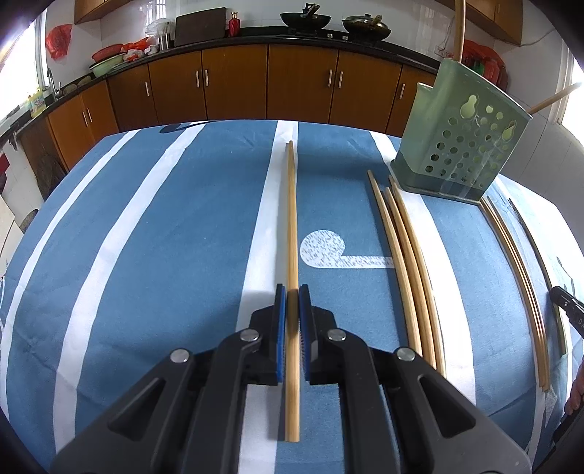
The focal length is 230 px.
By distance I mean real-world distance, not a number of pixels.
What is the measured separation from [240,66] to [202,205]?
48.60 inches

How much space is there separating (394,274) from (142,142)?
0.350 metres

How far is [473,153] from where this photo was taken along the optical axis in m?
0.159

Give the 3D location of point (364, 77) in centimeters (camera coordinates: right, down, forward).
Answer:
(41.9, -91.0, 98.5)

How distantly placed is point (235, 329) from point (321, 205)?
11.8cm

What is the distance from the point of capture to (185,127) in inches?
10.88

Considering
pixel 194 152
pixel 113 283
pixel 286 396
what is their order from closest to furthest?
pixel 286 396
pixel 113 283
pixel 194 152

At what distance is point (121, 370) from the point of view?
3.43 inches

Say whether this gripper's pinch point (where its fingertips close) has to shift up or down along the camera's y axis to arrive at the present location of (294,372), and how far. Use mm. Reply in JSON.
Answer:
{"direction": "down", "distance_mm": 34}

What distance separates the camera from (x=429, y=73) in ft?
2.858

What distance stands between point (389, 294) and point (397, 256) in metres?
0.030

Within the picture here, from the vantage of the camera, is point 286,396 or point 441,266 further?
point 441,266

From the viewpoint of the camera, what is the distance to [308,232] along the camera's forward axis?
0.540 ft

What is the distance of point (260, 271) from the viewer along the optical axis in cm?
14.1

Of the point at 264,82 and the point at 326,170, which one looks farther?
the point at 264,82

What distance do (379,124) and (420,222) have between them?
1335 millimetres

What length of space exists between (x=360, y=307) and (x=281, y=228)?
0.261 feet

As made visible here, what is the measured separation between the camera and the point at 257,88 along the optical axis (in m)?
1.075

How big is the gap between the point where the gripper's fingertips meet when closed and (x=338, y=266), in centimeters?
3.9

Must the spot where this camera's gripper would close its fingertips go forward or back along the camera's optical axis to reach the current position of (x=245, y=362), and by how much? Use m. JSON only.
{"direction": "back", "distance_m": 0.066}

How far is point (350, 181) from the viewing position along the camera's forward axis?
209 mm

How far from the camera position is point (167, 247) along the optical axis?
0.147 m

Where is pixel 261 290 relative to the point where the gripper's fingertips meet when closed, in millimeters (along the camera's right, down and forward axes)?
(-18, -3, 2)

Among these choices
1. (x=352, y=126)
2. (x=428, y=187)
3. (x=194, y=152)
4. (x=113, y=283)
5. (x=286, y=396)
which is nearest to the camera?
(x=286, y=396)

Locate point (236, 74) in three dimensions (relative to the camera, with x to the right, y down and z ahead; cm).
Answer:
(-30.9, -92.7, 99.7)

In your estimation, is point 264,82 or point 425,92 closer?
point 425,92

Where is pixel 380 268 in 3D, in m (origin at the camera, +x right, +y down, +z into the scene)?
(0.063, 0.022, 0.148)
